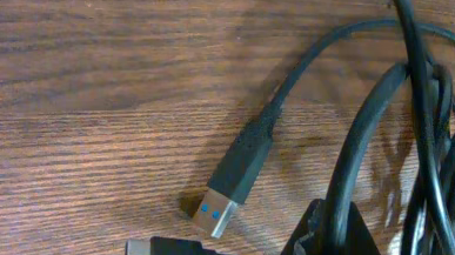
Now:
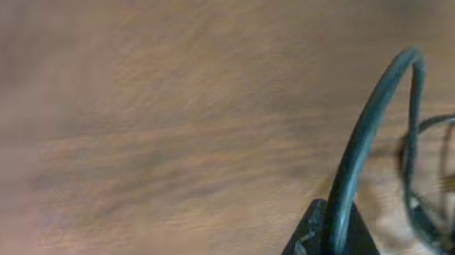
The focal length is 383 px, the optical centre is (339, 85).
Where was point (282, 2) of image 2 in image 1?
out of view
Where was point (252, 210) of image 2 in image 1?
[190, 137]
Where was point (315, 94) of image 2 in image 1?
out of view
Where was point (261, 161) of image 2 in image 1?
[211, 67]
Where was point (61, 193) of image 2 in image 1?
out of view
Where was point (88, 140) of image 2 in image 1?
out of view
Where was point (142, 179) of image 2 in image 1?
[7, 71]
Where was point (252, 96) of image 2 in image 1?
out of view
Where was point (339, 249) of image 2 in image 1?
on the gripper
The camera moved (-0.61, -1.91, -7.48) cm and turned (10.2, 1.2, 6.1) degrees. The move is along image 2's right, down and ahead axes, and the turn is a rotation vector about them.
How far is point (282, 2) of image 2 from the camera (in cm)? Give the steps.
Same point in image 1: out of view, so can't triangulate
Depth ≈ 25.2 cm
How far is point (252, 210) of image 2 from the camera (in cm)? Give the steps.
Same point in image 1: (190, 137)
Lens distortion: small
Corrected for the turn = (190, 137) rotated by (-10.2, -1.2, -6.1) degrees = (184, 227)
Shift in x = 184 - 252 = -68 px
Pixels from centre = 184 - 339 = -155 px
Depth = (focal length × move right - pixels from centre × move ahead) / shift = (383 × (-0.61) - (-155) × (-7.48)) / (-68) = (-233.63 - 1159.4) / (-68) = -1393.03 / (-68) = 20.5 cm
